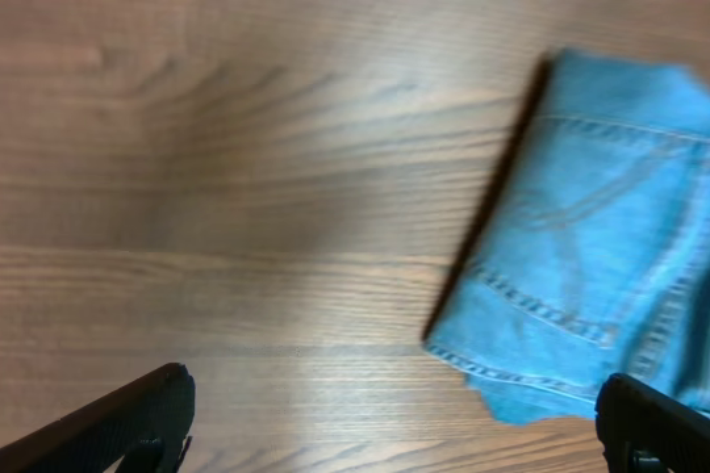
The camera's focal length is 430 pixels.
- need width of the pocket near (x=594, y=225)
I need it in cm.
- 12.3 cm
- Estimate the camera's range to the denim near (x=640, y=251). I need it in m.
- 0.268 m
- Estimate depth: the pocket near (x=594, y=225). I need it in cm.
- 26.4 cm
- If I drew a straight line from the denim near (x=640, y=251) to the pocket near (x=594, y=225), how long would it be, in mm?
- 36 mm
